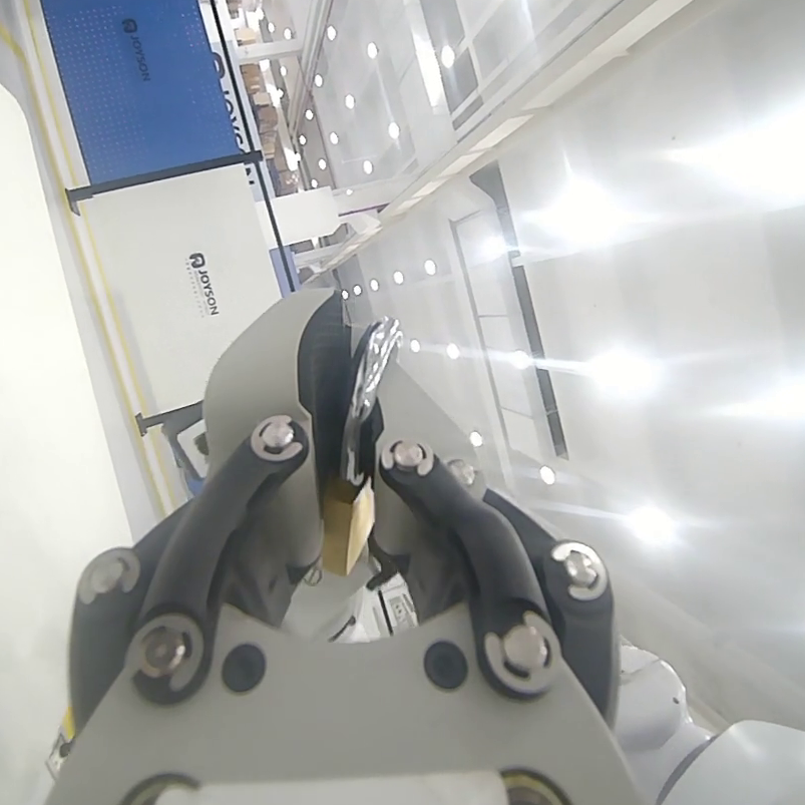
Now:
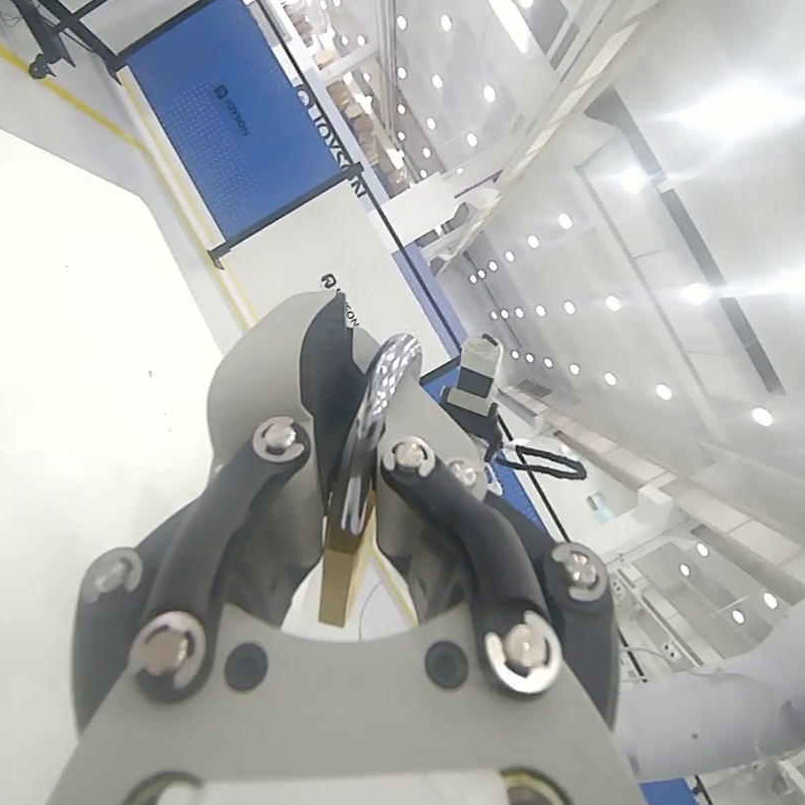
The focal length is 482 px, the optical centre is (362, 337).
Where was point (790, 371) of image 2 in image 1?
[576, 441]
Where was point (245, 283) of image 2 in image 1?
[99, 236]
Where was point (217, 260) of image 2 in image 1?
[74, 202]
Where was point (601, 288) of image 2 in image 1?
[446, 335]
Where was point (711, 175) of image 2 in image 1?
[555, 263]
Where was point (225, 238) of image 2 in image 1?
[90, 181]
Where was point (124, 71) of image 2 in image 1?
out of view
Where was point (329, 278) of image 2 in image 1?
[198, 258]
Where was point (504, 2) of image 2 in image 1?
[428, 53]
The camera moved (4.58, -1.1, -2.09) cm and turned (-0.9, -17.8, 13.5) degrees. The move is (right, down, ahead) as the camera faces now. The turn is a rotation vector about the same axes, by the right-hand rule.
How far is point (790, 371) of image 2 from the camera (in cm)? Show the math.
Match in image 1: (576, 441)
Lens distortion: too large to triangulate
Depth by eye: about 386.9 cm
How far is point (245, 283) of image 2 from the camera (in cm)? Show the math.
Match in image 1: (99, 236)
Lens distortion: small
Without the rotation = (99, 236) rotated by (0.9, 17.8, -13.5) degrees = (254, 281)
Parallax in x = 254 - 245 = 9 px, too small to triangulate
Depth by eye: about 329.4 cm
